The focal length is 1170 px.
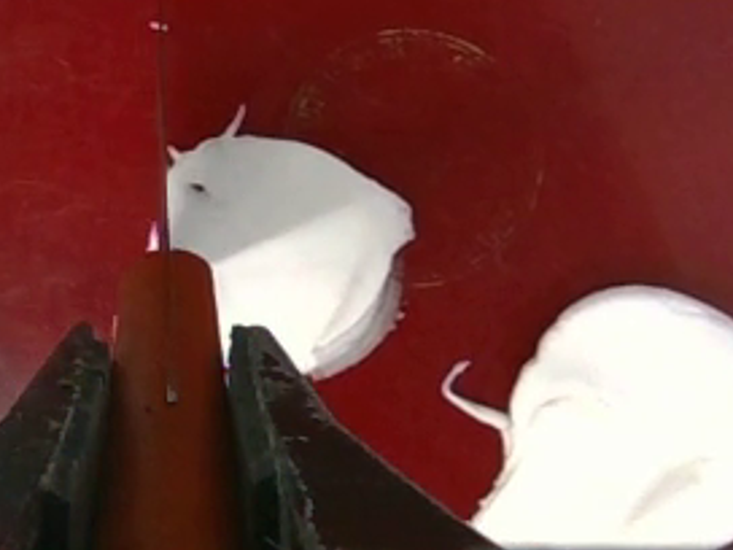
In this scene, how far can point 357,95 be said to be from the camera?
0.319 m

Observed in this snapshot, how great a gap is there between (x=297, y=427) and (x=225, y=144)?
21.2 centimetres

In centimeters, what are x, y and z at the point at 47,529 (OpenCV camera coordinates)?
(-2.3, 1.9, 8.4)

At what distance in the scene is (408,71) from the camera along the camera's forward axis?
0.321 metres

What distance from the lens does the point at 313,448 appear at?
102mm

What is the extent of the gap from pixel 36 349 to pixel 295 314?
69mm

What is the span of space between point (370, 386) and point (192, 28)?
0.108 meters

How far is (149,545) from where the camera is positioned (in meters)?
0.103

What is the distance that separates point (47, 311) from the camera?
0.304 metres

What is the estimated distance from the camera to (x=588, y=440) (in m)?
0.314

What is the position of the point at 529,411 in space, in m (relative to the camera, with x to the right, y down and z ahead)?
(0.041, 0.035, 0.317)

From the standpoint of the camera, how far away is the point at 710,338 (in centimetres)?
30.8

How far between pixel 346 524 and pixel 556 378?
235 millimetres

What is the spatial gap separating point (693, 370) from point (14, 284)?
175 millimetres

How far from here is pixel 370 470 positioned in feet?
0.324

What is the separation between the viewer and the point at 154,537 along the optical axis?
10.4 cm

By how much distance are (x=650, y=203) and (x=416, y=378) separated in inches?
3.12

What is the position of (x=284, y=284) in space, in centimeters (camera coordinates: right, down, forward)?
(-2.3, 0.2, 30.8)
